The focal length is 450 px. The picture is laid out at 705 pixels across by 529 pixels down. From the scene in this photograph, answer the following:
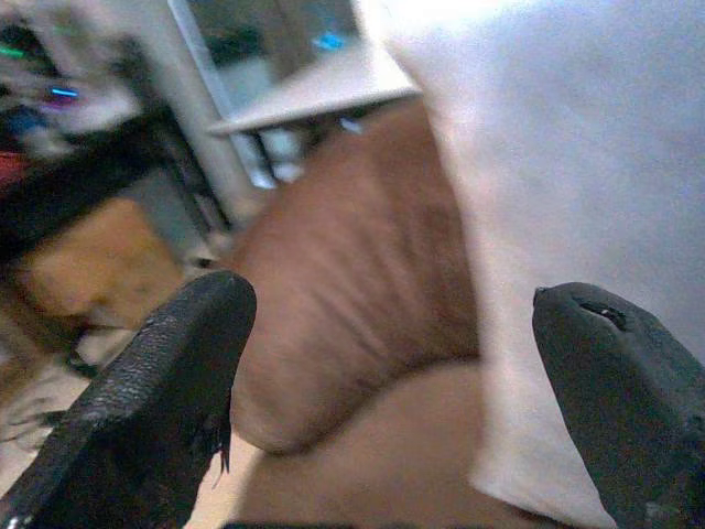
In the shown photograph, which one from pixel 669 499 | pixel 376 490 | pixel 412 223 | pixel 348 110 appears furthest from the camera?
pixel 348 110

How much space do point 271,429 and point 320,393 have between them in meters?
0.080

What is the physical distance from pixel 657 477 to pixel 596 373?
0.019 metres

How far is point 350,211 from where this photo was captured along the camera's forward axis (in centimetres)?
60.8

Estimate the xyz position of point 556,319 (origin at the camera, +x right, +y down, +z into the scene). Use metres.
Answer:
(0.040, 0.011, 0.091)

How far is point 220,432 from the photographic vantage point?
0.270 ft

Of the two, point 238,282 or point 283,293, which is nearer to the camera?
point 238,282

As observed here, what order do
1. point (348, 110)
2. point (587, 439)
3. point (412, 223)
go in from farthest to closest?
point (348, 110), point (412, 223), point (587, 439)

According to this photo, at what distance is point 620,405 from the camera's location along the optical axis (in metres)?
0.070

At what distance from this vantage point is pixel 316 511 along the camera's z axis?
521 mm

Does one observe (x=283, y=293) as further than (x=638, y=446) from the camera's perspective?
Yes

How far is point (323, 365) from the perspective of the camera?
610 mm

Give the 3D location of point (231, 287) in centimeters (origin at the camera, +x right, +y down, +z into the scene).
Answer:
(-2.5, 0.4, 9.0)

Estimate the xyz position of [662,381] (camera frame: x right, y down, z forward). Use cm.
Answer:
(4.3, 1.6, 6.3)

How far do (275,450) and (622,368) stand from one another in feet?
2.062

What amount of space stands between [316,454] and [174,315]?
1.890 ft

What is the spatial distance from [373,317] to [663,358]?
567mm

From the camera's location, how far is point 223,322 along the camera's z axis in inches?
3.28

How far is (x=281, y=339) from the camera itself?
0.578m

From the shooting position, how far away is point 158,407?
0.205 feet

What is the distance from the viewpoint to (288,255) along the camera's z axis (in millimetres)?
589

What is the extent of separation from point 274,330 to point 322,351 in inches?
2.91

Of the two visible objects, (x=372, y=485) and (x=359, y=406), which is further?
(x=359, y=406)
